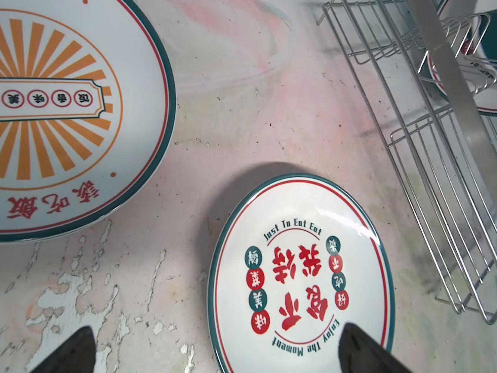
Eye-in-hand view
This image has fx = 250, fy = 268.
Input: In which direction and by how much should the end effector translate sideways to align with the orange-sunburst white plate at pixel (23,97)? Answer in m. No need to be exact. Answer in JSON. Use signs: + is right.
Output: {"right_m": -0.12}
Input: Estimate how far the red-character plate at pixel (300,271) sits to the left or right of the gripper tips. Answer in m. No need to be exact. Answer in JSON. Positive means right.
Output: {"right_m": 0.08}
